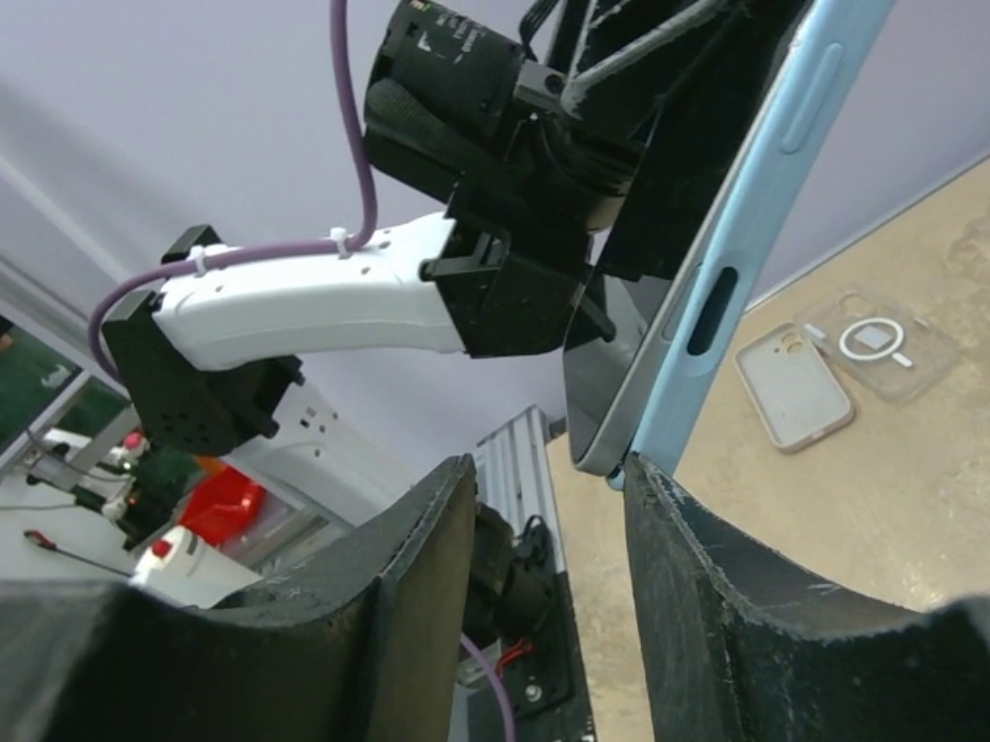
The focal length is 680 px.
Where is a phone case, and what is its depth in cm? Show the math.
Pixel: (799, 398)
Edges: (755, 408), (827, 367)
Apparent span = √((827 - 755)² + (408 - 367)²) = 83 px
Real span ≈ 7.7 cm
Distance = focal length · real span / apparent span = 680 · 7.7 / 83 = 63.1 cm
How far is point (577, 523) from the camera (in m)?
0.721
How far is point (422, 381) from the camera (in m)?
0.856
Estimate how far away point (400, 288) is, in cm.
33.9
